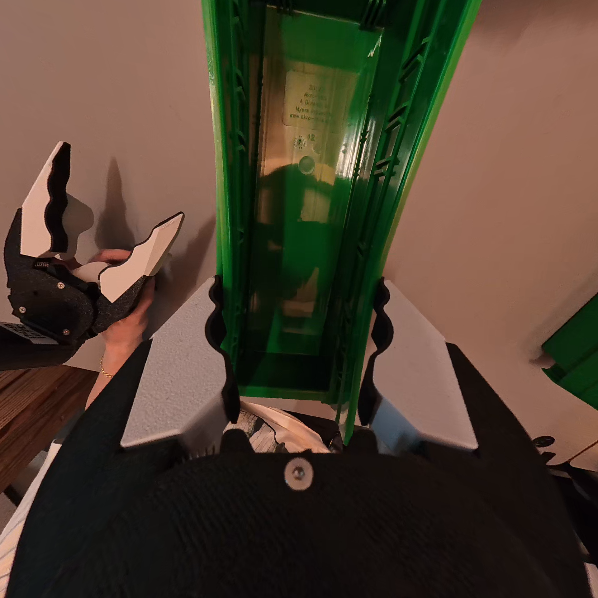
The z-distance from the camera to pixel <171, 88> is 0.23 m.
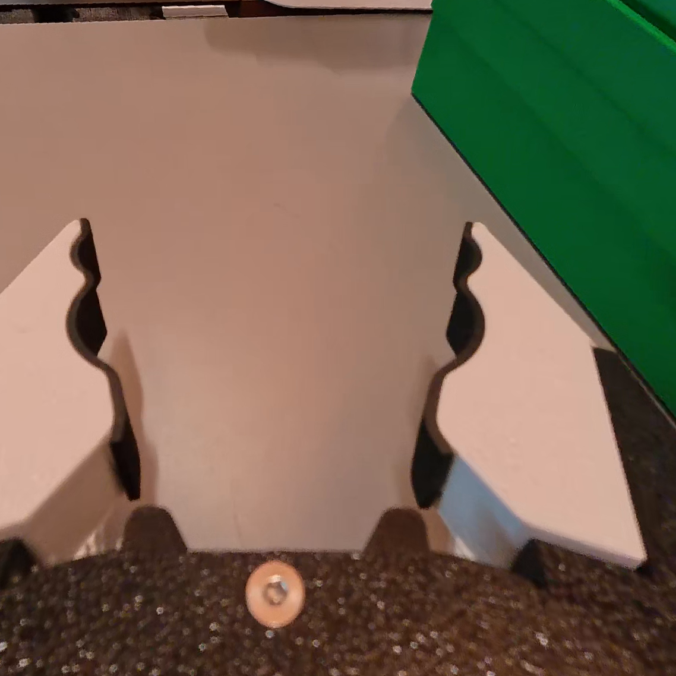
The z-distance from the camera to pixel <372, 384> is 0.19 m.
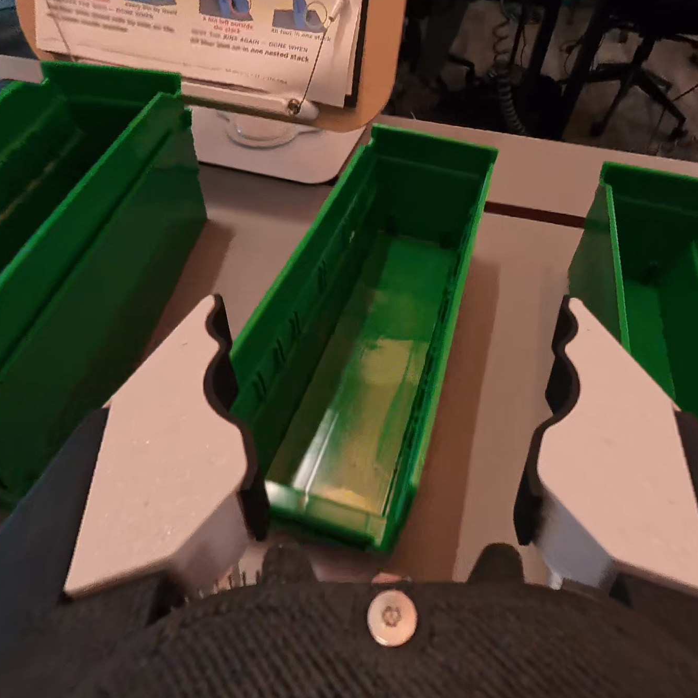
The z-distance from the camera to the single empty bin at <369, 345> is 0.33 m.
